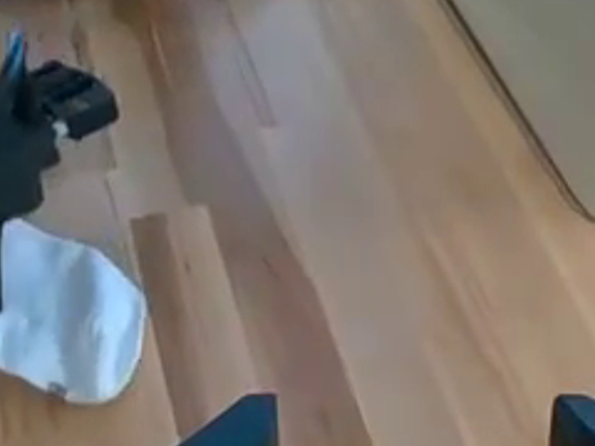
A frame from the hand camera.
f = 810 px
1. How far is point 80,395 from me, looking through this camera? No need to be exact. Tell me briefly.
39cm.
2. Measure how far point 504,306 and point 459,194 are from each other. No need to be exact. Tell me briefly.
About 8cm apart.
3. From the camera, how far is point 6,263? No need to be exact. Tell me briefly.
Roughly 43cm from the viewpoint.
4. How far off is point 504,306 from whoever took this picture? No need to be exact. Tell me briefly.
43cm from the camera.
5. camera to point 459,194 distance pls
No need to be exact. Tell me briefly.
It's about 48cm away.
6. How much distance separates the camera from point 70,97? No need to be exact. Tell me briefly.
I'd estimate 38cm.
